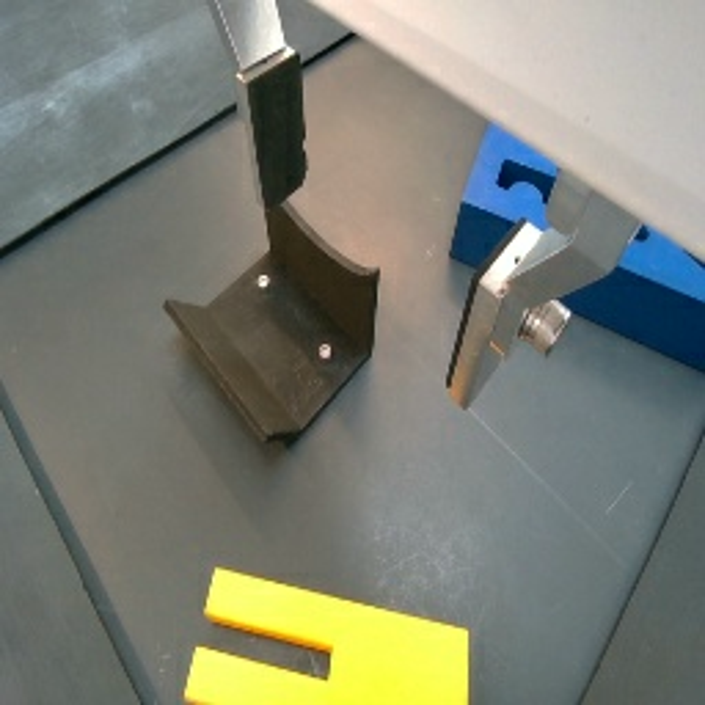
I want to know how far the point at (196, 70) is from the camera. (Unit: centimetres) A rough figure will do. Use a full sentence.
The point at (196, 70) sits 46 centimetres from the camera.
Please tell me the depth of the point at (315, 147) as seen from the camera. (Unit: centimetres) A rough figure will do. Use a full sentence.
The depth of the point at (315, 147) is 46 centimetres.
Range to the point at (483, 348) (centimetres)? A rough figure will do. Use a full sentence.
From where the picture was taken, the point at (483, 348) is about 12 centimetres away.
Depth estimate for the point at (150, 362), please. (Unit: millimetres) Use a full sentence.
The range from the camera to the point at (150, 362) is 340 millimetres.
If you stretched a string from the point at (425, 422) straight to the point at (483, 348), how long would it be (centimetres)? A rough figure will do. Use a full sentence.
Taking depth into account, the point at (425, 422) and the point at (483, 348) are 20 centimetres apart.
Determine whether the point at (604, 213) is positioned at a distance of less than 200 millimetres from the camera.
yes
